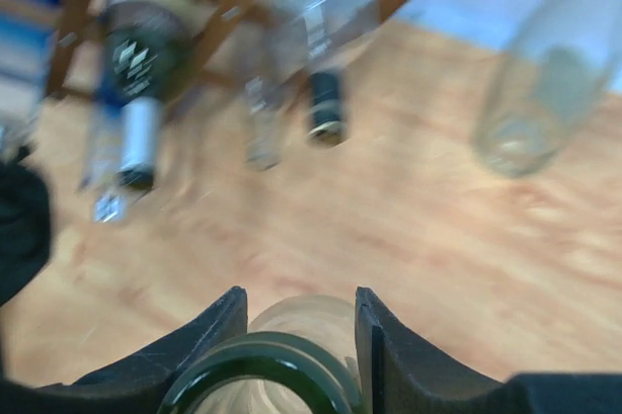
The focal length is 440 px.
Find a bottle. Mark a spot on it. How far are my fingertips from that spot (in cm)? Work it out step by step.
Where the fingertips would meet: at (301, 297), depth ≈ 14.9 cm
Bottle: at (565, 53), depth ≈ 29.6 cm
Ahead = object depth - fingertip depth = 29.6 - 14.9 = 14.7 cm
Right of the fingertips ≈ 17.5 cm
Down from the fingertips ≈ -14.8 cm
Total distance = sqrt(ahead^2 + right^2 + down^2) = sqrt(14.7^2 + 17.5^2 + (-14.8)^2) = 27.2 cm
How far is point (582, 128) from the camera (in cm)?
45.1
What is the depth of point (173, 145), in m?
0.523
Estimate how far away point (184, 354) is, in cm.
8.8
